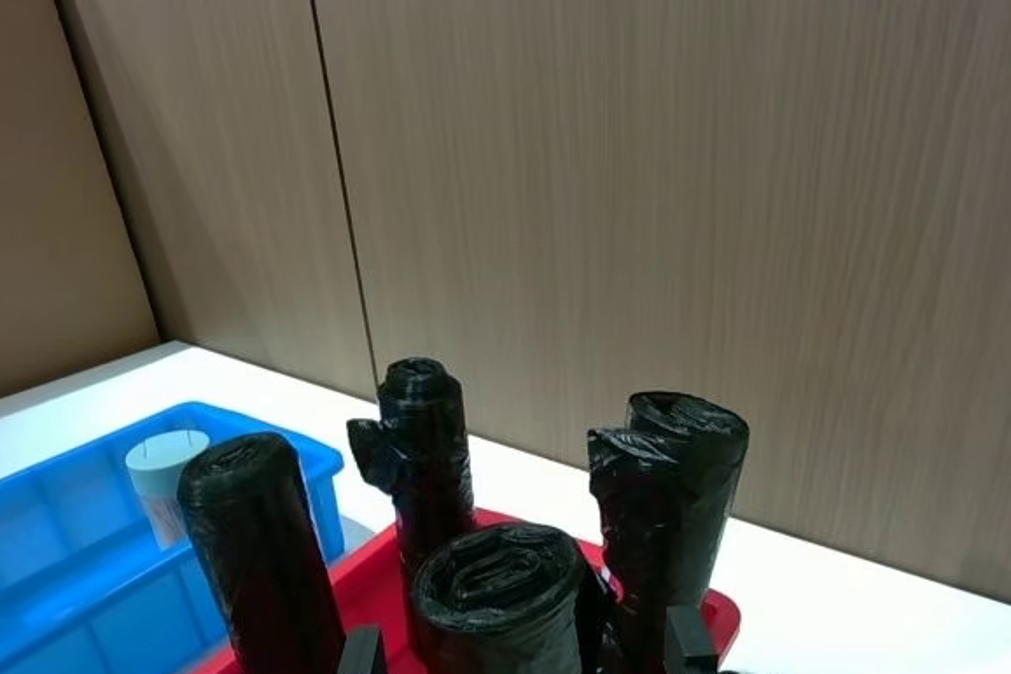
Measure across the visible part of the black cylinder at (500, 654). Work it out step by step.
True size: about 4.8 cm
Edges: (428, 667), (599, 638)
Size in pixels = sqrt((599 - 428)^2 + (667 - 638)^2) = 173 px
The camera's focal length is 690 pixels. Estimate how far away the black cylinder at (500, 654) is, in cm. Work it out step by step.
Distance = focal length * true size / size in pixels = 690 * 4.8 / 173 = 19.1 cm
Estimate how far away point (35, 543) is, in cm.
44.9
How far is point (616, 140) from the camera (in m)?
0.421
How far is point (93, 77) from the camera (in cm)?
75.5
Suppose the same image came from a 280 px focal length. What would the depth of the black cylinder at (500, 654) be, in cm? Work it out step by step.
Distance = focal length * true size / size in pixels = 280 * 4.8 / 173 = 7.8 cm
